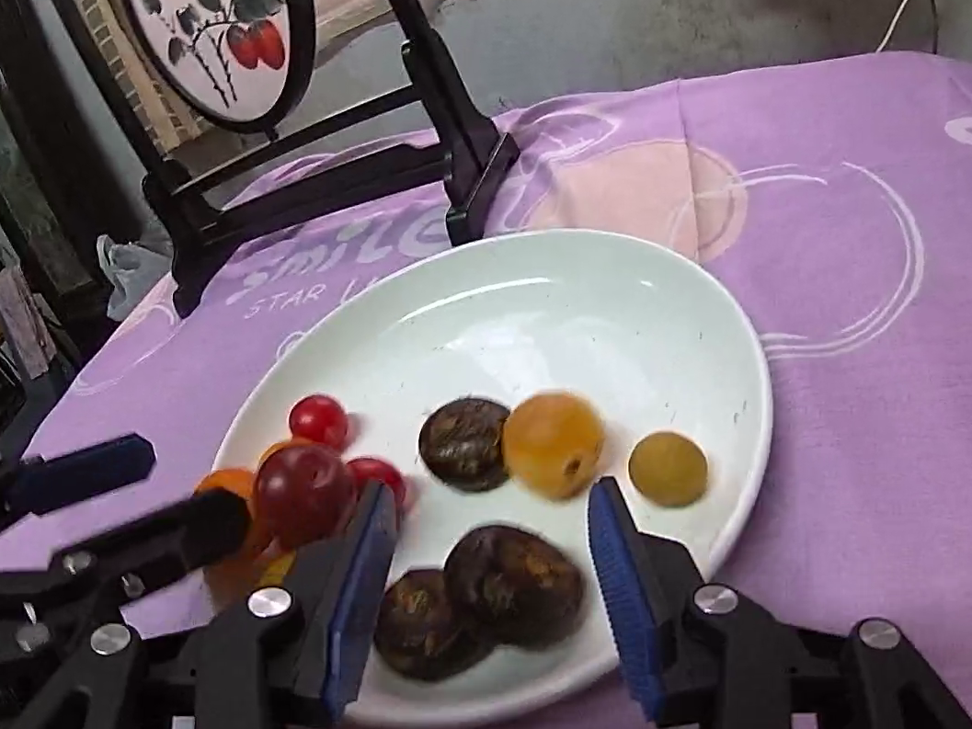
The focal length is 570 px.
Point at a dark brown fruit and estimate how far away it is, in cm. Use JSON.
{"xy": [467, 443], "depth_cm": 22.2}
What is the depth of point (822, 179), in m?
0.276
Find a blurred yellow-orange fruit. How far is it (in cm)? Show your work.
Pixel: (554, 443)
Edge pixels: (525, 488), (582, 396)
Size in the image = √((582 - 525)² + (488 - 396)²) = 108 px
True size ≈ 4.0 cm
Depth = focal length · true size / size in the image = 570 · 4.0 / 108 = 21.1 cm
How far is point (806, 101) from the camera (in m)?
0.343
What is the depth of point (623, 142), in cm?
39.6
